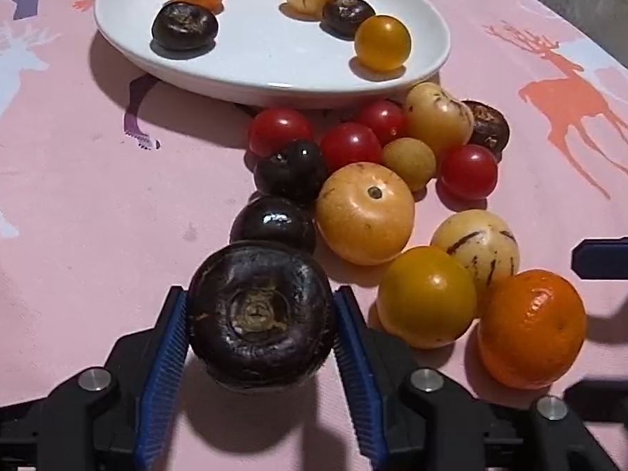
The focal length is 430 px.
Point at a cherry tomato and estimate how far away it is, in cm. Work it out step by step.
Pixel: (274, 128)
Edges: (247, 139), (306, 118)
Size in pixels = √((306 - 247)² + (139 - 118)²) = 63 px
Real size ≈ 3.0 cm
Depth = focal length · real size / size in pixels = 430 · 3.0 / 63 = 20.5 cm
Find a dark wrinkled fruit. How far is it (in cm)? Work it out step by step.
Pixel: (259, 301)
Edges: (188, 320), (331, 310)
Size in pixels = √((331 - 188)² + (320 - 310)²) = 143 px
Real size ≈ 3.7 cm
Depth = focal length · real size / size in pixels = 430 · 3.7 / 143 = 11.1 cm
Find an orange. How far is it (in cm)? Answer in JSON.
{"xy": [531, 320], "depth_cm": 12.1}
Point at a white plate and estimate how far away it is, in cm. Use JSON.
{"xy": [267, 55], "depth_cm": 27.6}
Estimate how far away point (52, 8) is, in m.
0.33
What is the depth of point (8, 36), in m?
0.29
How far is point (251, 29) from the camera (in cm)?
30.0
